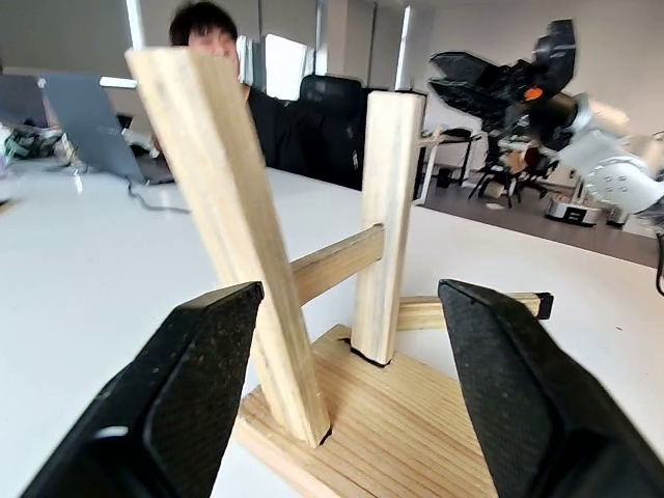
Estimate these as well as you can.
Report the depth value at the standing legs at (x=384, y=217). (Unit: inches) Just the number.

9.2

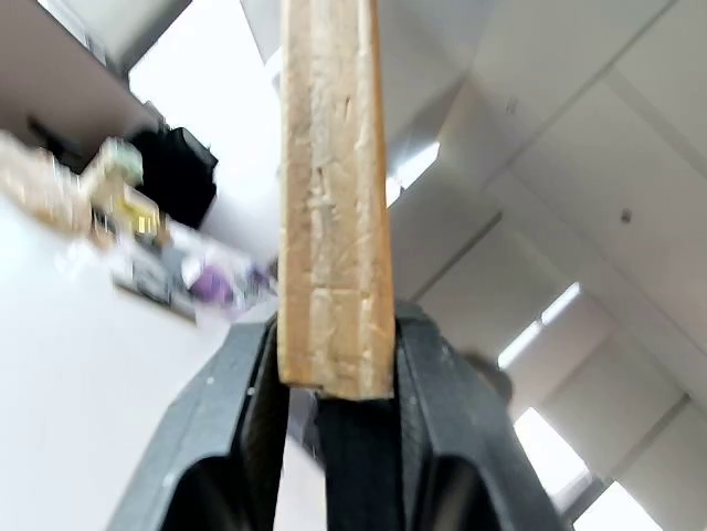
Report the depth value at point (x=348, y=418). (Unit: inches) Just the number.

2.9

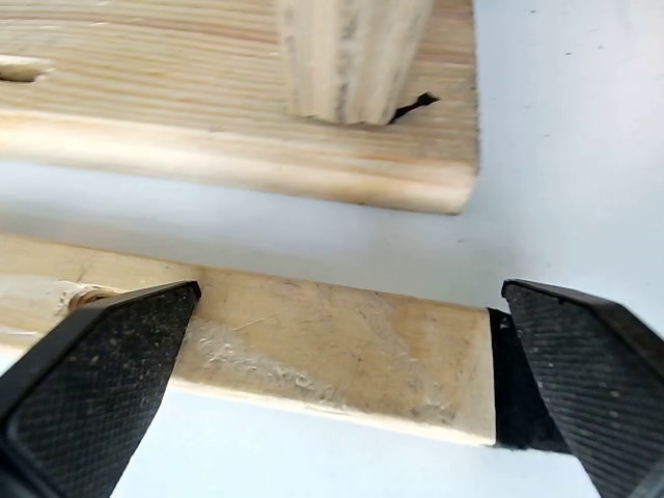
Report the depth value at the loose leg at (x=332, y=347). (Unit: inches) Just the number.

3.5

